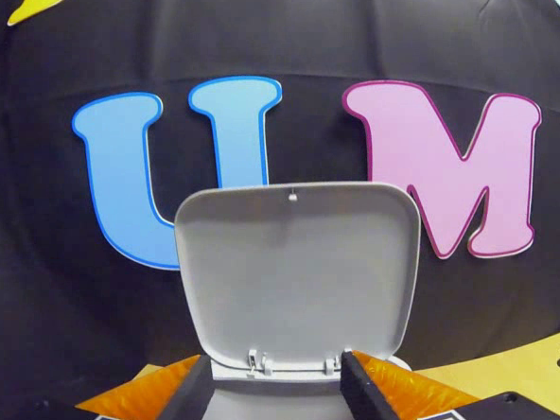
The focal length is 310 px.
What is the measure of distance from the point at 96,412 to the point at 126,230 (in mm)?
402

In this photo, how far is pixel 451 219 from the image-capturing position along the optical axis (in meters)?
0.412

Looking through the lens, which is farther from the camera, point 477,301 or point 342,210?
point 477,301

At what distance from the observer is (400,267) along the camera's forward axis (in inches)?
8.83

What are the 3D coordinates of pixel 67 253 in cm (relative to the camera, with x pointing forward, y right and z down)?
(45.0, -38.8, 8.7)

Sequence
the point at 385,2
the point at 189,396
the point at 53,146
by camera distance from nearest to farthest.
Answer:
the point at 189,396 < the point at 385,2 < the point at 53,146

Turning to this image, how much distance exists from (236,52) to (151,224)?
1.026 feet

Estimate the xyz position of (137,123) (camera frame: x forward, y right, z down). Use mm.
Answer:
(388, -206, -144)

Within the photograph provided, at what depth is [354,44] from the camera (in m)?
0.367

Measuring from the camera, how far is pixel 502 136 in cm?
37.4

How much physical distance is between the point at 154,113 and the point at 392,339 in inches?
16.96

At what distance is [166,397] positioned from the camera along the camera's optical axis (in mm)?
90

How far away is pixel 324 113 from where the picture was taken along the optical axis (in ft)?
1.278

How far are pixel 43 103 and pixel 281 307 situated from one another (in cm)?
54.0

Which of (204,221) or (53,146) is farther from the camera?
(53,146)

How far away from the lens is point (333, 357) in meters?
0.252

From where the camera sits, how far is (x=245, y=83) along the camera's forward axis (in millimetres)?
380

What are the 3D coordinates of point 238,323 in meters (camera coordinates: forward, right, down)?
(0.246, -0.036, 0.113)

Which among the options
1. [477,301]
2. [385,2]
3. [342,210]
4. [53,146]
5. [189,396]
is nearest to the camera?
[189,396]

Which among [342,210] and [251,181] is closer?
[342,210]

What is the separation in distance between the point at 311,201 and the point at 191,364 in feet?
0.465

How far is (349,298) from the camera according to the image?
0.766 feet

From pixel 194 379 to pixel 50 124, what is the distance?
1.709ft
